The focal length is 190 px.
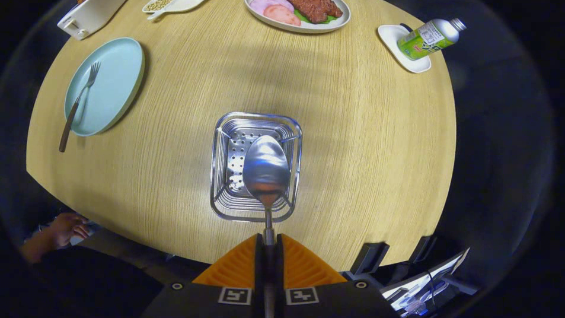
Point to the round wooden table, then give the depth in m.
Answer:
(361, 132), 0.281 m

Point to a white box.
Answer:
[94,8]

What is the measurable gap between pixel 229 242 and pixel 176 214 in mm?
99

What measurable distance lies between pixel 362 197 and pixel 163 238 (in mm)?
344

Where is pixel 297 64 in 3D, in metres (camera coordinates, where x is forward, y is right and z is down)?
(0.263, 0.025, -0.165)

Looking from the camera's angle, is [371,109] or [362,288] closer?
[362,288]

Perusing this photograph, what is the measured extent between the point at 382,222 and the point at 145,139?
0.428m

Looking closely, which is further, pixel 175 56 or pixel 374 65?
pixel 374 65

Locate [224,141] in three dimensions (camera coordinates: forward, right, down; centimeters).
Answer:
(25.2, -7.7, -2.7)

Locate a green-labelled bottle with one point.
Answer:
(429, 39)

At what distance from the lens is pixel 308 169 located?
0.907 feet

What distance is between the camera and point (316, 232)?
0.286 meters

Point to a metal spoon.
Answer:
[265, 171]

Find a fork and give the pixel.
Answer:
(70, 119)

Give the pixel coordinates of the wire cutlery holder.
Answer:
[224,168]

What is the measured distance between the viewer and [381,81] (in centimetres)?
28.0

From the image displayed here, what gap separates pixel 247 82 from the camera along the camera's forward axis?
0.844 feet

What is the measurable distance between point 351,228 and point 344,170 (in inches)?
4.55

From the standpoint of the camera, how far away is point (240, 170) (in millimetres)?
254

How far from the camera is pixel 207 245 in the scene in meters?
0.269

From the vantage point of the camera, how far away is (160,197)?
10.07 inches

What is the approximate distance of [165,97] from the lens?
0.799ft
